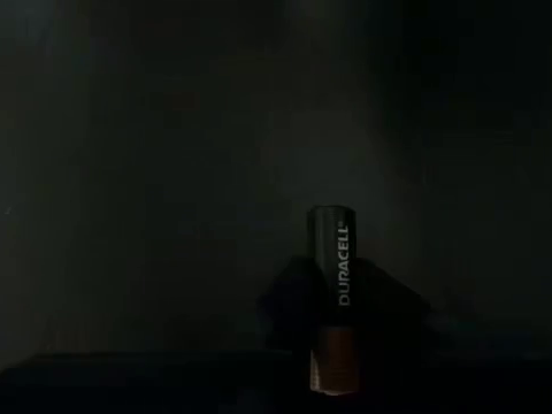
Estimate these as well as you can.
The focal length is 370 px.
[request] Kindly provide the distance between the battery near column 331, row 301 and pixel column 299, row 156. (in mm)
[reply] 37 millimetres
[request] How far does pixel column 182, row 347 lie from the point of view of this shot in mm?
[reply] 89 millimetres
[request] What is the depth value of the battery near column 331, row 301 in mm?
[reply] 86 millimetres
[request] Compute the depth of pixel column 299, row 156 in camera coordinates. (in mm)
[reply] 95 millimetres
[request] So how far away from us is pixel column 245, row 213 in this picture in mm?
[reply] 94 millimetres
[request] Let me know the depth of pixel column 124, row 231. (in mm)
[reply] 97 millimetres
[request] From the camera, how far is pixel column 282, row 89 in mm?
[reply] 102 millimetres
